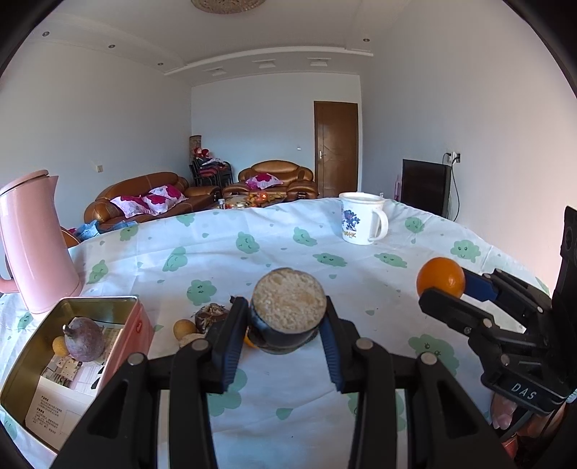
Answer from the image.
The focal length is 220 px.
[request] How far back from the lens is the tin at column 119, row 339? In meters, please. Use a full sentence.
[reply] The tin at column 119, row 339 appears at a camera distance of 0.142m.
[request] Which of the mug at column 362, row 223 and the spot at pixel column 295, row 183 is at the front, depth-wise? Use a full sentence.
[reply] Comparing the mug at column 362, row 223 and the spot at pixel column 295, row 183, the smaller distance from the camera belongs to the mug at column 362, row 223.
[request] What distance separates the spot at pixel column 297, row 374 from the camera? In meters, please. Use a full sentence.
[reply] From where the picture was taken, the spot at pixel column 297, row 374 is about 0.174m away.
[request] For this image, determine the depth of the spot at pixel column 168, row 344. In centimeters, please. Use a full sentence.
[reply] The spot at pixel column 168, row 344 lies at roughly 20.0cm from the camera.
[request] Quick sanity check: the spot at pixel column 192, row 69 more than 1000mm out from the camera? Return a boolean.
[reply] true
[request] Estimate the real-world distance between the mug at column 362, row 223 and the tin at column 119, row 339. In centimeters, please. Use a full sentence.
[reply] The mug at column 362, row 223 and the tin at column 119, row 339 are 43.0cm apart.
